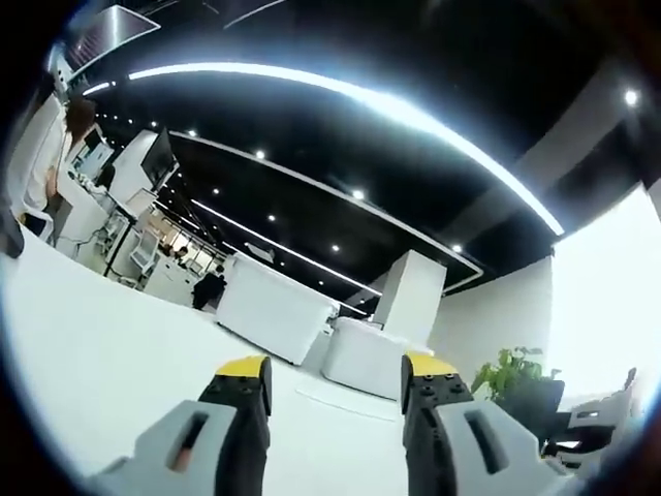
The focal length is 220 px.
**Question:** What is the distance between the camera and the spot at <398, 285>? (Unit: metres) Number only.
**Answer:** 2.94

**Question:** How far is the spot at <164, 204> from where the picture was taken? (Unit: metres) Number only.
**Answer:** 4.12

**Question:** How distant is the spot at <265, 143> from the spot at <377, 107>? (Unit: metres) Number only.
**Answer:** 1.73

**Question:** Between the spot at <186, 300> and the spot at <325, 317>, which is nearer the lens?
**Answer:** spot at <325, 317>

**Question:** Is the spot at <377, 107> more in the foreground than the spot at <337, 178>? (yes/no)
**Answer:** yes

